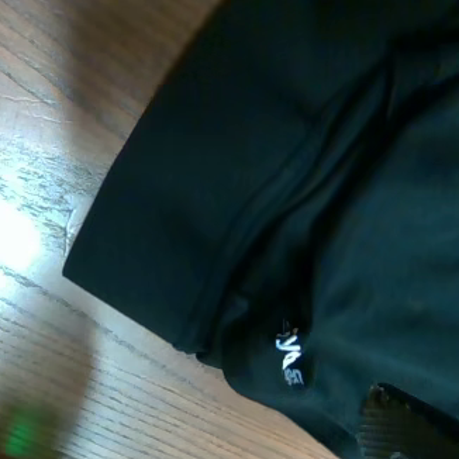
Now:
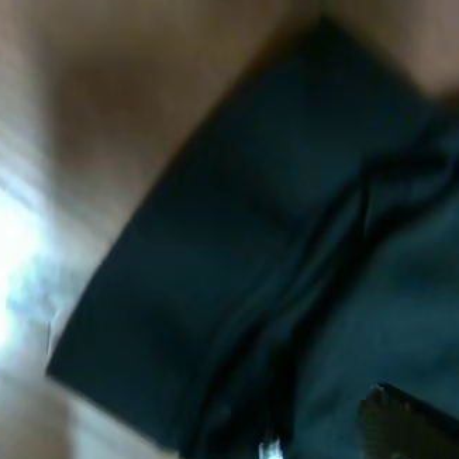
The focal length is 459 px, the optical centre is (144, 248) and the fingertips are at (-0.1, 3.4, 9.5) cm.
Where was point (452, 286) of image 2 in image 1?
out of view
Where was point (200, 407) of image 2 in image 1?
[217, 305]
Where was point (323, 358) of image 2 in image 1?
[342, 250]
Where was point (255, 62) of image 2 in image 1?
out of view
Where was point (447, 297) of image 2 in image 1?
out of view
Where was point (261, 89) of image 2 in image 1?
out of view
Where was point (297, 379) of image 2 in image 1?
[314, 275]
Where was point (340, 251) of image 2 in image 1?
[361, 139]
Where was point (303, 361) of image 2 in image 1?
[320, 257]
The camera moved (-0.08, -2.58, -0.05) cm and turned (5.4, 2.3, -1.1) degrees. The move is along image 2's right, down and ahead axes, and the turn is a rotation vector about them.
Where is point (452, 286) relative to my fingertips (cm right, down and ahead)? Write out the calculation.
In image 1: out of view, so can't triangulate
Depth ~ 18.3 cm
Right of the camera ~ 12.5 cm
Down from the camera ~ 1.5 cm
Offset = (right, down, depth) - fingertips = (12.5, 1.5, 18.3) - (-0.1, 3.4, 9.5) = (12.6, -1.9, 8.8) cm
Would the fingertips close on that exact spot? no
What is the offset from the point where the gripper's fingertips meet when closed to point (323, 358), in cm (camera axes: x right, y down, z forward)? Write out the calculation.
In image 1: (342, 250)
Lens distortion: small
With the camera's turn undone = (342, 250) rotated by (-5.4, -2.3, 1.1) degrees = (321, 297)
Parallax in y = 297 - 358 = -61 px
Pixels from centre = 297 - 248 = 49 px
Depth = (focal length * move down - pixels from centre * move ahead) / parallax = (459 * (-2.58) - 49 * (-0.05)) / (-61) = (-1184.22 - (-2.45)) / (-61) = -1181.77 / (-61) = 19.4 cm
Right of the camera = (x - centre x) * depth / focal length = (323 - 144) * 19.4 / 459 = 7.6 cm
Down from the camera = (y - centre y) * depth / focal length = (358 - 248) * 19.4 / 459 = 4.6 cm
Offset = (right, down, depth) - fingertips = (7.6, 4.6, 19.4) - (-0.1, 3.4, 9.5) = (7.7, 1.2, 9.9) cm
Would the fingertips close on that exact spot? no
